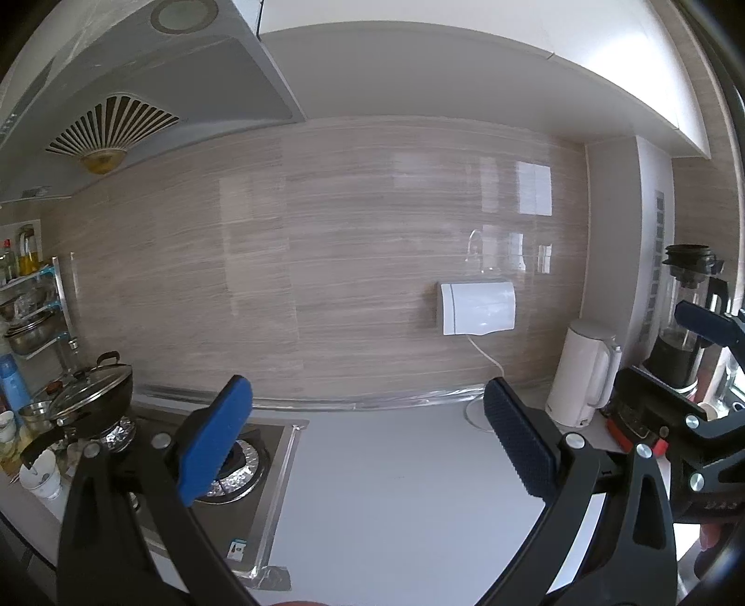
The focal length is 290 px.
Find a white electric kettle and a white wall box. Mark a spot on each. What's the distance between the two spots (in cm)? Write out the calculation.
White electric kettle: pixel (587, 372), depth ~ 48.8 cm
White wall box: pixel (477, 307), depth ~ 61.4 cm
Offset in the image plane ~ 28.4 cm
Depth offset = 61.4 - 48.8 = 12.6 cm
Straight-line distance = sqrt(offset in the image plane**2 + depth offset**2) = sqrt(28.4**2 + 12.6**2) = 31.1 cm
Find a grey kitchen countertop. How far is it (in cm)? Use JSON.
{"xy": [396, 480], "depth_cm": 48.8}
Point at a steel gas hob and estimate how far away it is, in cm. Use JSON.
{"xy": [233, 465], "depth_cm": 46.8}
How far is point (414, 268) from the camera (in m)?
0.639
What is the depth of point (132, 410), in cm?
57.9
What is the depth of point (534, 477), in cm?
6.5
